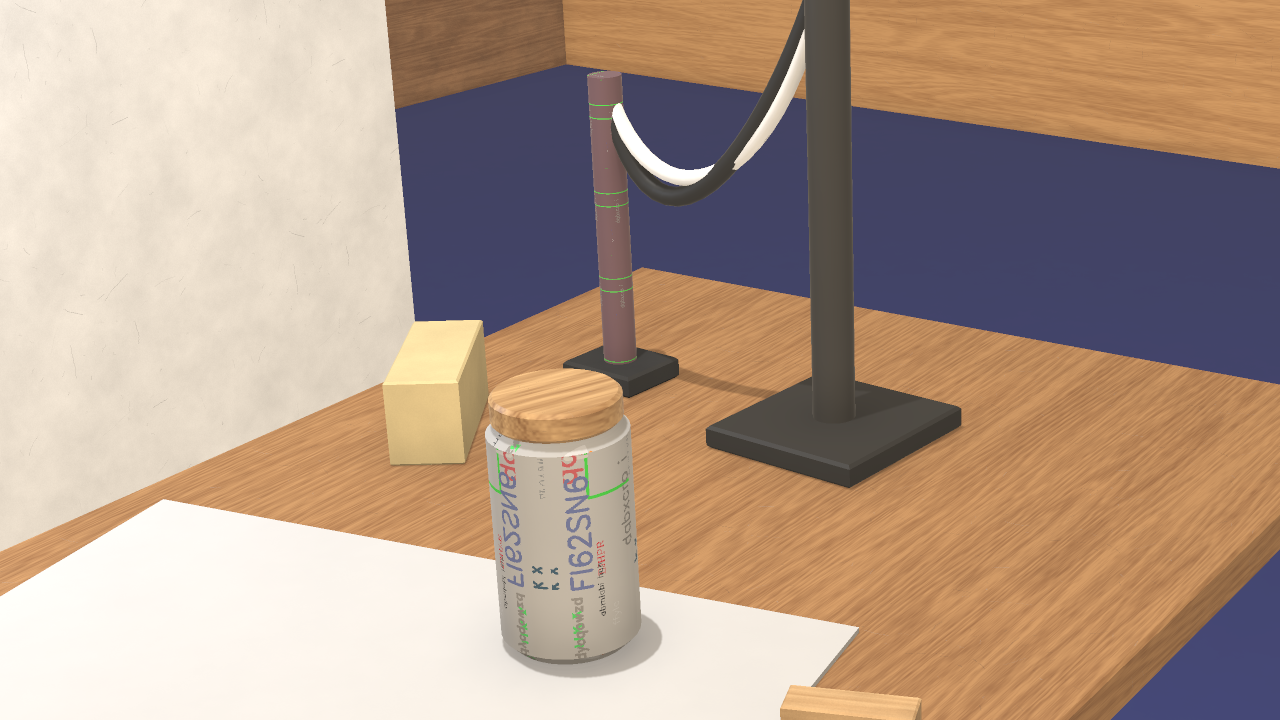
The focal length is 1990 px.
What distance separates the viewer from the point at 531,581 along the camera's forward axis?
967mm

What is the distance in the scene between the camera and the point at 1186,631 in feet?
3.374

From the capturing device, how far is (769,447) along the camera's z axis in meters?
1.207

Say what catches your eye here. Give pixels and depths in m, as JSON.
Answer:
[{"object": "block", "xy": [436, 393], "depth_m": 1.222}]

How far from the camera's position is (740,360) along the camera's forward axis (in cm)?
138.8

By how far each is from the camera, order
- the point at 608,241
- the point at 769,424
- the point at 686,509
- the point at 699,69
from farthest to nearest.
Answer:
the point at 699,69
the point at 608,241
the point at 769,424
the point at 686,509

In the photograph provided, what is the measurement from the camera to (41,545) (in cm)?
115.6

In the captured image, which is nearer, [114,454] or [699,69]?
[114,454]

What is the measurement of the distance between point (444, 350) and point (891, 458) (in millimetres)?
293

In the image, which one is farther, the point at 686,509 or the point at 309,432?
the point at 309,432

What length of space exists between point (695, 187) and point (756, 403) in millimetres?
143

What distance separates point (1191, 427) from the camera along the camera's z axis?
1.236 meters

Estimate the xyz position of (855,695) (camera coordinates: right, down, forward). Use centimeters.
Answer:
(9.8, 15.2, 90.0)

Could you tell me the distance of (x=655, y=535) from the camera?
112.7 centimetres

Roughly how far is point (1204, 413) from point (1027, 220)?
2749 mm

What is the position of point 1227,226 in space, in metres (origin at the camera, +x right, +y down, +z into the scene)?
(1.138, -0.259, 3.851)

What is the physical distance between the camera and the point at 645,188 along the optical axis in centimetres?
128.8

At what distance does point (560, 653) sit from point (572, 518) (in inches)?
2.88
